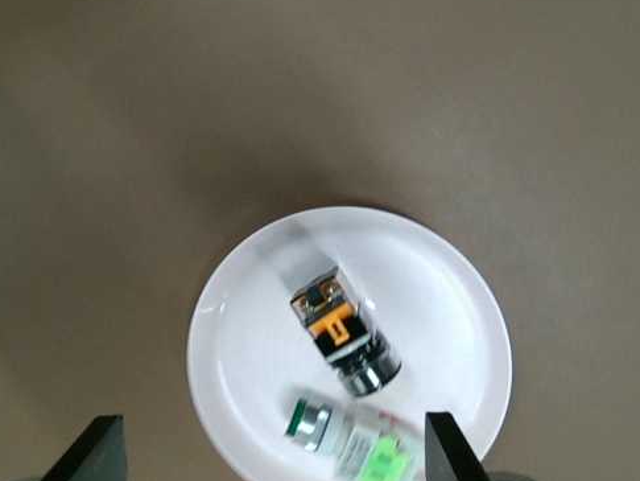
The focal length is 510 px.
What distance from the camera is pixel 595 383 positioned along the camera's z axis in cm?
29.3

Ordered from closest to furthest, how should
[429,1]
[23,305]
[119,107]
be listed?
[429,1] < [119,107] < [23,305]

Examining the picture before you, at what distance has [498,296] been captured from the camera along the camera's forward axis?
29.4cm

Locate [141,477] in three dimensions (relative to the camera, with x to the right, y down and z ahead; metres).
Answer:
(-0.118, 0.157, 0.334)

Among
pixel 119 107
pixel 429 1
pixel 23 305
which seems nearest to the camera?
pixel 429 1

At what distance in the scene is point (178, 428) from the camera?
0.327m

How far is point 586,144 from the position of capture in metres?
0.278

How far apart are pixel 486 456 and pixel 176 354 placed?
0.199m

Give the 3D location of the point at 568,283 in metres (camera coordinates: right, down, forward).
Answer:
(0.139, 0.024, 0.288)

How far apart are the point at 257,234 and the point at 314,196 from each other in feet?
0.133

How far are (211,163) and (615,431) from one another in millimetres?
281

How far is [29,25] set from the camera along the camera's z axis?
30.7cm

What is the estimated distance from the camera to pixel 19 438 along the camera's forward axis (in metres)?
0.342

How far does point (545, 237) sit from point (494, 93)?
0.278ft

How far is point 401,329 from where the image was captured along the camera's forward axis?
29.6 centimetres

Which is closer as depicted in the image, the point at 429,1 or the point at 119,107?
the point at 429,1

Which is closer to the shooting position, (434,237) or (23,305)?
(434,237)

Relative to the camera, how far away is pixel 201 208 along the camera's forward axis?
12.10 inches

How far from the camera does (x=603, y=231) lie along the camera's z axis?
28.2cm

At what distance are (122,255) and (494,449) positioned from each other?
25.5 centimetres

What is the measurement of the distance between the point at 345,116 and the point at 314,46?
0.043 m

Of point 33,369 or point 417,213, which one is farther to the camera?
point 33,369

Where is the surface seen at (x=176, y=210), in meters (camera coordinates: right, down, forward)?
(-0.088, -0.018, 0.310)
